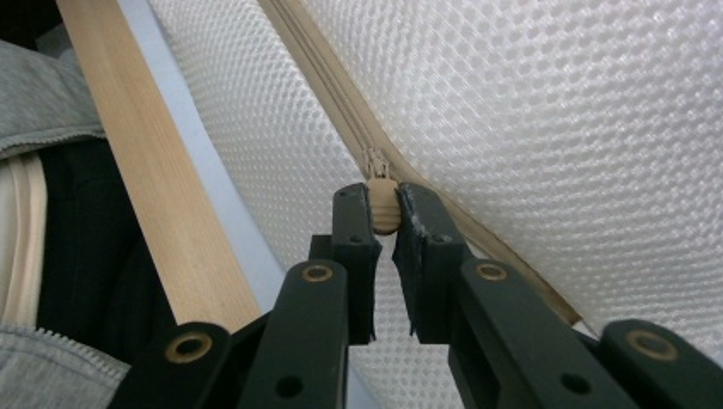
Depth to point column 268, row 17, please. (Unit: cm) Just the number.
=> 17.5
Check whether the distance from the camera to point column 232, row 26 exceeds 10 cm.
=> yep
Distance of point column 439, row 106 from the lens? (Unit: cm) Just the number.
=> 12.2
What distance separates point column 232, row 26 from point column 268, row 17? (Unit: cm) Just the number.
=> 2.1
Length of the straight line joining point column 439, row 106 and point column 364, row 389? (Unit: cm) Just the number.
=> 12.5
